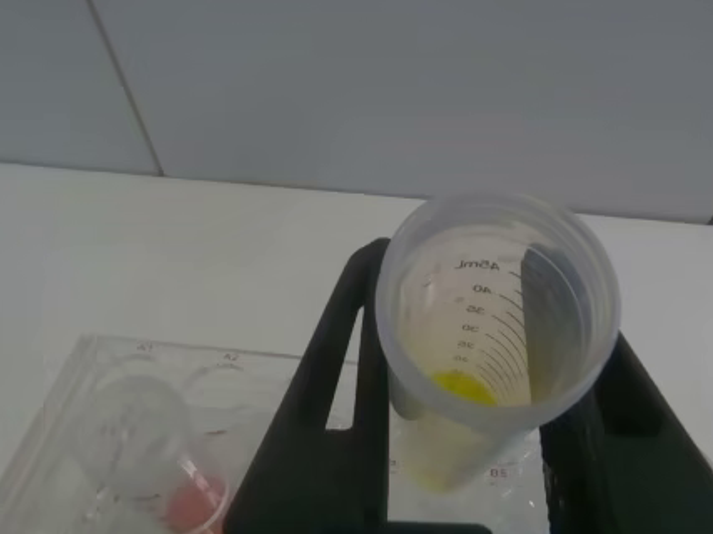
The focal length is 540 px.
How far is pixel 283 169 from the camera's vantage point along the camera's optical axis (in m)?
0.40

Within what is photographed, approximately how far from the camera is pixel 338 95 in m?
0.35

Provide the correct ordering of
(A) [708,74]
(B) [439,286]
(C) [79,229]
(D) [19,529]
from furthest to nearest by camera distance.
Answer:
(C) [79,229] → (A) [708,74] → (D) [19,529] → (B) [439,286]

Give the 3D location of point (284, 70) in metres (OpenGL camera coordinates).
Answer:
(-0.043, 0.119, -0.341)

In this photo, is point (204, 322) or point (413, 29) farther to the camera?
point (204, 322)

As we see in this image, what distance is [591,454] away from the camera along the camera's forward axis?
73 millimetres

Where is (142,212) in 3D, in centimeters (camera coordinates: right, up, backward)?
(-14.5, 3.7, -39.0)

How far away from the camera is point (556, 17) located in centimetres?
28.3

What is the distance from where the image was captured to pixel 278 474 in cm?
7.3

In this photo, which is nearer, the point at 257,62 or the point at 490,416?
the point at 490,416

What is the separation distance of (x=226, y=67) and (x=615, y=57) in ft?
0.76

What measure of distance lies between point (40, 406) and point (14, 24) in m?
0.23

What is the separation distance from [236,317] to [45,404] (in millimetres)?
106

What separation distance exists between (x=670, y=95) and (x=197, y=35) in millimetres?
280

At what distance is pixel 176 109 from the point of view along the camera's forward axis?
1.238ft

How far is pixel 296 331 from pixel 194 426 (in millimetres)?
74

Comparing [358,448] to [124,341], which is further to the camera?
[124,341]

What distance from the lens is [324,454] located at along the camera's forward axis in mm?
76

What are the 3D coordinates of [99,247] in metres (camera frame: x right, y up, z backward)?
(-0.166, 0.012, -0.371)

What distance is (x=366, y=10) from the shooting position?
30.3 cm

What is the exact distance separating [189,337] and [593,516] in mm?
284

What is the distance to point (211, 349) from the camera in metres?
0.31

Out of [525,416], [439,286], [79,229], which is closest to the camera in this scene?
[525,416]
